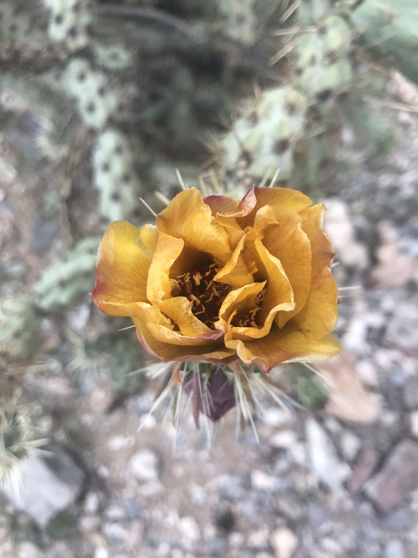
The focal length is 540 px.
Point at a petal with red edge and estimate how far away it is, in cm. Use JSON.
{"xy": [284, 348], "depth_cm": 12.1}
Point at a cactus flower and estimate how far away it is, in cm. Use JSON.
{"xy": [224, 279], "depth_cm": 12.5}
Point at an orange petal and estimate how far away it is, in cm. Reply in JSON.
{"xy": [320, 282], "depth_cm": 12.2}
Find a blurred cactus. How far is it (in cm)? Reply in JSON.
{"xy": [265, 134], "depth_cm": 19.1}
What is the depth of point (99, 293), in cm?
12.3
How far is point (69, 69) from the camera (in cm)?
23.4
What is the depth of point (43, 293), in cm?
23.6
